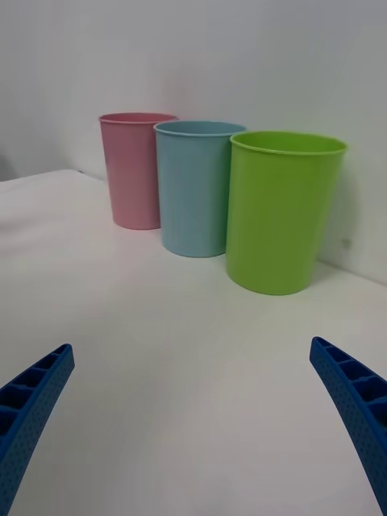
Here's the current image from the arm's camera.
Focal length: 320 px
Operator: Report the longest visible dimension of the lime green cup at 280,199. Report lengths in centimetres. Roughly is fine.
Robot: around 26 centimeters
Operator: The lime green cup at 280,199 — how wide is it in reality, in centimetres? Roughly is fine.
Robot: around 14 centimeters
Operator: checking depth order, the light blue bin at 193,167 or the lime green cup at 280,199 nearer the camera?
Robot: the lime green cup
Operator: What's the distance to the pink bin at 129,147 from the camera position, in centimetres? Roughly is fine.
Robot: around 60 centimeters
